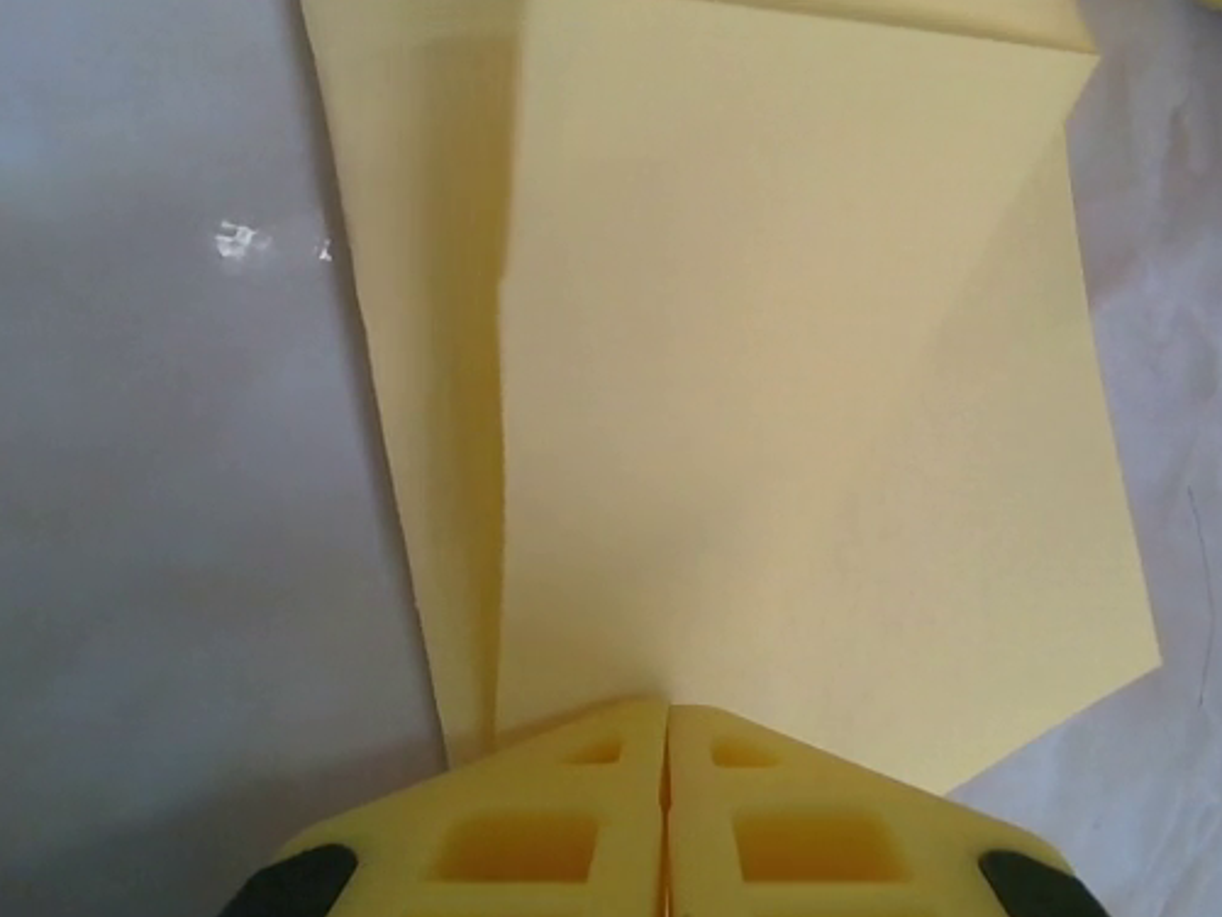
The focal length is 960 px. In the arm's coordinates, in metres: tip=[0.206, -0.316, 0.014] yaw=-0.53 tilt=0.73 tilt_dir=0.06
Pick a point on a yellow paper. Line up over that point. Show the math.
Yellow paper: pixel (764, 198)
Spot straight below the gripper: (649, 740)
Offset right in the picture ≈ 0.013 m
Offset up in the picture ≈ 0.055 m
Picture right, in the arm's axes = (cos(yaw), sin(yaw)) = (cos(-0.53), sin(-0.53)) = (0.863, -0.506)
Picture up, in the arm's axes = (-sin(yaw), cos(yaw)) = (0.506, 0.863)
Move = offset right × picture right + offset up × picture up = 0.013 × (0.863, -0.506) + 0.055 × (0.506, 0.863) = (0.039, 0.041) m
Target = tip + move = (0.206, -0.316) + (0.039, 0.041) = (0.245, -0.275) m
Distance to move = √(0.039² + 0.041²) = 0.057 m
Lined up already (within 0.02 m)? 0.057 ≥ 0.02, so no
